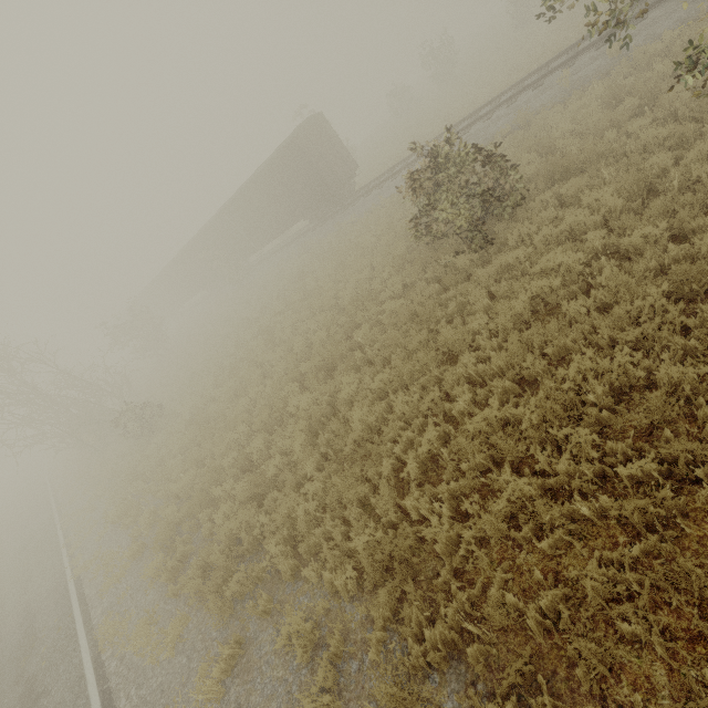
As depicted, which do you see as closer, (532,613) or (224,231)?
(532,613)

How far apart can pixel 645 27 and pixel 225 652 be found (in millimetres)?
19450

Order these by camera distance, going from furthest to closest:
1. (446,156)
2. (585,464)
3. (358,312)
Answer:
(358,312), (446,156), (585,464)

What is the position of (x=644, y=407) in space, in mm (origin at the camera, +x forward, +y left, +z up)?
(4145, -3400, -628)

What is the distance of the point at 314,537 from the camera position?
6.42 meters

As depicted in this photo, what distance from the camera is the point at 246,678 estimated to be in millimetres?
5414

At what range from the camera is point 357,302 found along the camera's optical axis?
11359 millimetres

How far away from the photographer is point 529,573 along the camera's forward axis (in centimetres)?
417

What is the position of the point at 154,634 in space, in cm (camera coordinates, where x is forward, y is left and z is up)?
(743, 419, -589)

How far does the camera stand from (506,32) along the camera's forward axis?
28.2 meters

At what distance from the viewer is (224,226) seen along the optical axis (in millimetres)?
26625

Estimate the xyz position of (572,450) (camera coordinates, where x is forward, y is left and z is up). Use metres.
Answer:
(4.41, -2.72, -1.21)

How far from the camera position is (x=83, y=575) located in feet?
38.7

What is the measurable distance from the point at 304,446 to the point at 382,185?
1644 cm

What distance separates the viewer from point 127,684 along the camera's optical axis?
7.00 m

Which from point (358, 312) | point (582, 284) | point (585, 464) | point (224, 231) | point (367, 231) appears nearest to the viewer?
point (585, 464)

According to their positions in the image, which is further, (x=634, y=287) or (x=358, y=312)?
(x=358, y=312)

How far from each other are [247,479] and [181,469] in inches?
193

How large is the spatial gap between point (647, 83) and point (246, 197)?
2088 cm

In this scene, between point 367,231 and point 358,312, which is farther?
point 367,231

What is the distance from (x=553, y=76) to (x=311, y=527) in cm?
1733

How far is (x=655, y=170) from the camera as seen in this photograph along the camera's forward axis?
271 inches

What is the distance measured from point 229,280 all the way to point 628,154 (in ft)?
84.7
